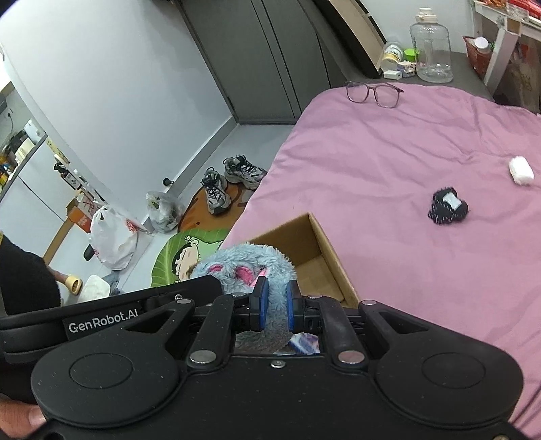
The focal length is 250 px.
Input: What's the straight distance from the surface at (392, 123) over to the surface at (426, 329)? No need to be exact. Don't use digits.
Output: Four hundred sixty-five millimetres
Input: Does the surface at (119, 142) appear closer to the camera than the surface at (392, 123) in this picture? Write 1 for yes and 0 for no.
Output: 0
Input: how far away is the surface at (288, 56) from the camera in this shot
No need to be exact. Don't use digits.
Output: One thousand fifty-six millimetres
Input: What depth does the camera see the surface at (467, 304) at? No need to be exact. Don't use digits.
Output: Two hundred twenty-two millimetres
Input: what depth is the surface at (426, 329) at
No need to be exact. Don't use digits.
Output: Sixty-six millimetres
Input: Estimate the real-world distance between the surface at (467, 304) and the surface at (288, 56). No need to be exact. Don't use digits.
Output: One thousand two hundred fifty-six millimetres
